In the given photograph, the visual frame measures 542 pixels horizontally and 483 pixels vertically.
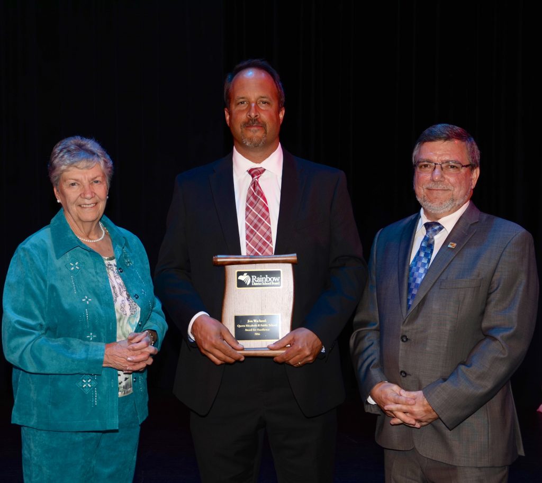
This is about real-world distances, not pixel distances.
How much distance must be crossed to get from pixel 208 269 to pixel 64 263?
1.84 feet

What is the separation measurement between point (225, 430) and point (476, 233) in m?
1.20

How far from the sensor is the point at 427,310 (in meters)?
2.22

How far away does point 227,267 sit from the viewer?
224 centimetres

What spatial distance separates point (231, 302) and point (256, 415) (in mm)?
461

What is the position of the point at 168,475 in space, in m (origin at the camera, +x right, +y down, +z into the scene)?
(-0.67, 1.52, 3.96)

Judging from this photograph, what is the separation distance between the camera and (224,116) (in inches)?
226

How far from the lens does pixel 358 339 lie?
2463 millimetres

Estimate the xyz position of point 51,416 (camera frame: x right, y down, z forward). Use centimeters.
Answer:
(-83, 66, 231)

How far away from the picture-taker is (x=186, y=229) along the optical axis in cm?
246

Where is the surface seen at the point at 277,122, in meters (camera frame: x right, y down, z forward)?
(0.02, -0.48, 2.47)

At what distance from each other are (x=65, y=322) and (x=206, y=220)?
672 millimetres

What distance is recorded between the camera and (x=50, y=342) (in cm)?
230

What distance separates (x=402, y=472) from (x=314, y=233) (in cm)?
96

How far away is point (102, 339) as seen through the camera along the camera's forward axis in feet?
7.90

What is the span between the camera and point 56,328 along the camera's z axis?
7.79ft

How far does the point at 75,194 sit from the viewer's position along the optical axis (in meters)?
2.47

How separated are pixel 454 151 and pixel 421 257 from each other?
0.43m
